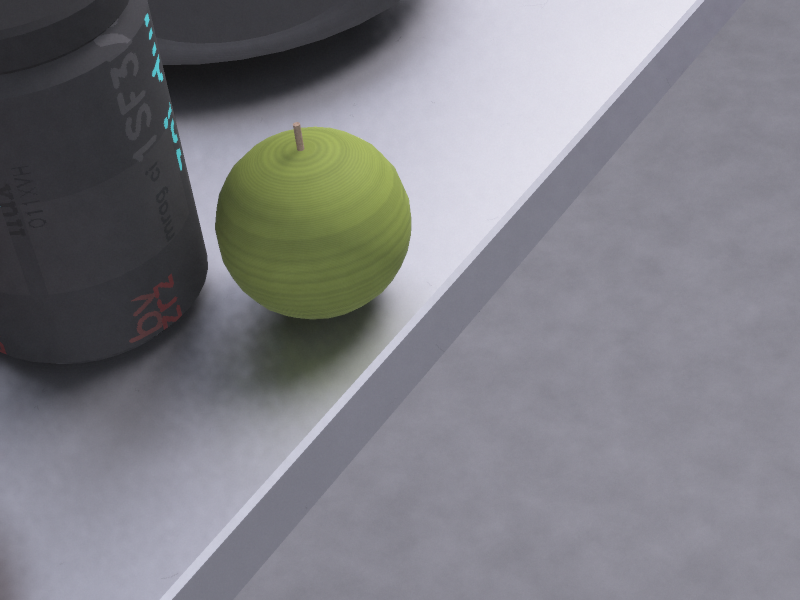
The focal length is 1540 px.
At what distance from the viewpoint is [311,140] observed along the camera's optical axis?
528 millimetres

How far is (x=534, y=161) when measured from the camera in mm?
614

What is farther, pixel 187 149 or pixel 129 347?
pixel 187 149

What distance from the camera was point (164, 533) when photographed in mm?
483

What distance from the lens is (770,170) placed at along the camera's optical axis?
211.5 cm

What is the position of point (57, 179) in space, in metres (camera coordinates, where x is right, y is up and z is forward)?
(-0.110, 0.039, 0.493)

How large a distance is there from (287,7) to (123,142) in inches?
9.44

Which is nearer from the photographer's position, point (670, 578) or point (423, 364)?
point (423, 364)

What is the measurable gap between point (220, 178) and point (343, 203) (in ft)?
0.42

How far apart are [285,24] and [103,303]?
0.747 feet

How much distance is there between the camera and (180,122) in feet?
2.17

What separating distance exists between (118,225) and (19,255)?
0.111 ft

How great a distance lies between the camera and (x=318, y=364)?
536 millimetres

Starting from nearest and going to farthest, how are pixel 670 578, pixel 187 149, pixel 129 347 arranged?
pixel 129 347, pixel 187 149, pixel 670 578

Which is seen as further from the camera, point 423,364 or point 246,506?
point 423,364

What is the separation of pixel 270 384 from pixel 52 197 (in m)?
0.10

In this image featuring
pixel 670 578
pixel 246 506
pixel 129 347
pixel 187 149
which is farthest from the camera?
pixel 670 578

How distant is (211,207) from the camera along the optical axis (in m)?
0.61

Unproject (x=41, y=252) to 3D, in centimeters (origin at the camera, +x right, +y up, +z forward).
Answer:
(-11.8, 1.6, 50.9)

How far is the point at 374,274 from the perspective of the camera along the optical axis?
52.6 centimetres

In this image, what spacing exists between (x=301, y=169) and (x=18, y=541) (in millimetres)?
152

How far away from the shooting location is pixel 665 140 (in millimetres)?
2194

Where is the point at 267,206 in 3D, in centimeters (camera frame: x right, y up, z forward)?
(-4.4, 3.1, 51.4)
